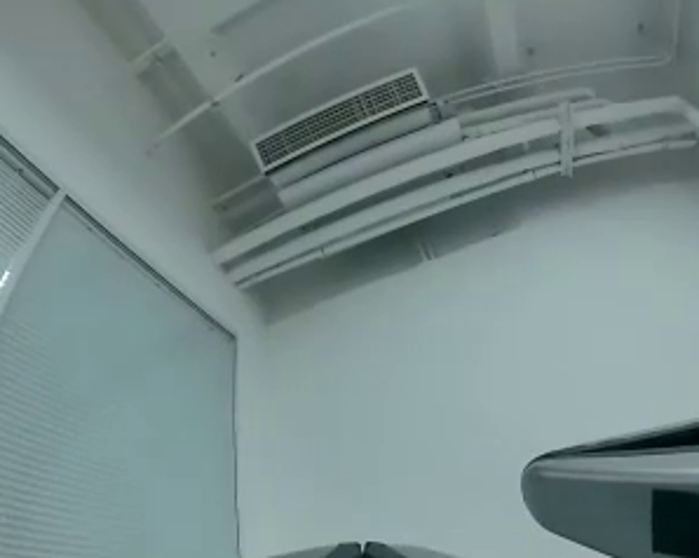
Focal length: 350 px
<question>Quick one: depth of point (263, 184)?
A) 5.8 ft
B) 9.8 ft
C) 3.4 ft</question>
<answer>A)</answer>
<question>Quick one: depth of point (571, 198)?
A) 2.9 ft
B) 1.4 ft
C) 6.1 ft</question>
<answer>C)</answer>
<question>Quick one: depth of point (233, 531)?
A) 5.1 ft
B) 3.6 ft
C) 10.3 ft
D) 7.3 ft</question>
<answer>B)</answer>
